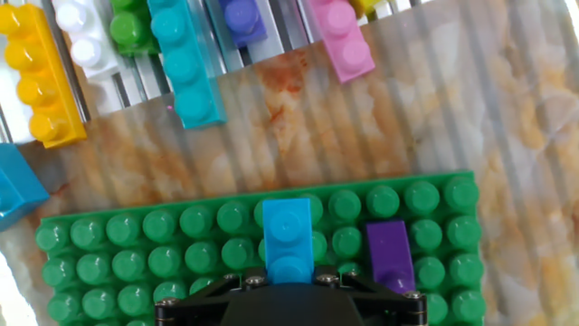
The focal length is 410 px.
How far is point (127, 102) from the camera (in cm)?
38.5
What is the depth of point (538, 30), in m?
0.37
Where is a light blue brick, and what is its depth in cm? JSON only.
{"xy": [200, 110], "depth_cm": 32.3}
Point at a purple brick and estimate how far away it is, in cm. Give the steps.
Location: (393, 271)
Edge pixels: (371, 260), (410, 254)
Apparent size = sqrt((410 - 371)^2 + (260 - 254)^2) = 39 px
Real size ≈ 3.1 cm
Distance from the camera = focal length * real size / apparent size = 410 * 3.1 / 39 = 32.6 cm
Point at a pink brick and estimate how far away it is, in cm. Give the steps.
Location: (346, 45)
Edge pixels: (324, 42), (359, 28)
Apparent size = sqrt((359 - 324)^2 + (42 - 28)^2) = 38 px
Real size ≈ 3.1 cm
Distance from the camera = focal length * real size / apparent size = 410 * 3.1 / 38 = 33.4 cm
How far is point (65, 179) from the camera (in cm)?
39.0
